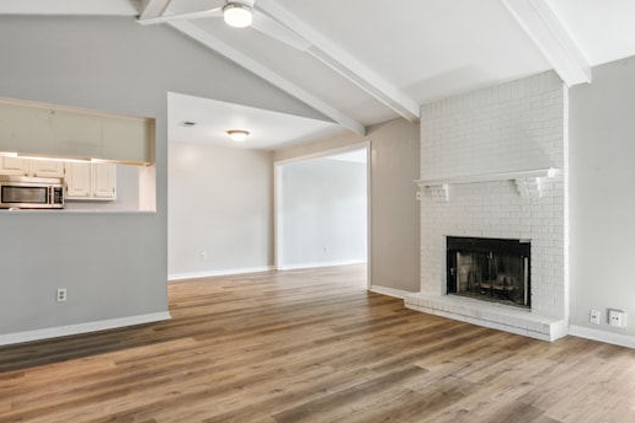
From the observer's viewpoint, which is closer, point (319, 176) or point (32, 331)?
point (32, 331)

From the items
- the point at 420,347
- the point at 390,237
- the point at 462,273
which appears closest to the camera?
the point at 420,347

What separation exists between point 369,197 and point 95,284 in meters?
3.99

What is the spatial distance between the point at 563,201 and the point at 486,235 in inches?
34.4

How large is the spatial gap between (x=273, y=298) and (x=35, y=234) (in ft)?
9.84

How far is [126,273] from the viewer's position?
413 cm

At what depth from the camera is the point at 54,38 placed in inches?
149

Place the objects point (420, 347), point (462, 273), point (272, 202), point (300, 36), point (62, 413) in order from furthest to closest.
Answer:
1. point (272, 202)
2. point (462, 273)
3. point (300, 36)
4. point (420, 347)
5. point (62, 413)

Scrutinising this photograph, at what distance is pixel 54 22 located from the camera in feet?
12.4

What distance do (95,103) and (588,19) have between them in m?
4.70

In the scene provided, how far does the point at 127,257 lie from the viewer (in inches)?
163

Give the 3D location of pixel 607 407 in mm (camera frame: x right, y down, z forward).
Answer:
(1811, 1230, 2337)

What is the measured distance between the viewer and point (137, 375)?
110 inches

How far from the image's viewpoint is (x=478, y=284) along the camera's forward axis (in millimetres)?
4656

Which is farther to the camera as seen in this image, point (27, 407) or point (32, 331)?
point (32, 331)

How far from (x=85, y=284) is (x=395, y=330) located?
10.8 feet

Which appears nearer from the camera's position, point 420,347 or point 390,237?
point 420,347

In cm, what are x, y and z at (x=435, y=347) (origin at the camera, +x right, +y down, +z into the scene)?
(107, 124, 340)

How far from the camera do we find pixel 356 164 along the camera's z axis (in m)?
9.95

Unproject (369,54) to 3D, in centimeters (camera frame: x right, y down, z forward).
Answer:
(59, -178, 436)

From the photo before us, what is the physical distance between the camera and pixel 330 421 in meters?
2.16

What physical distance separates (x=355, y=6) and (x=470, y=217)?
2.67 m

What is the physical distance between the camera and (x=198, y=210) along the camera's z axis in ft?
24.7
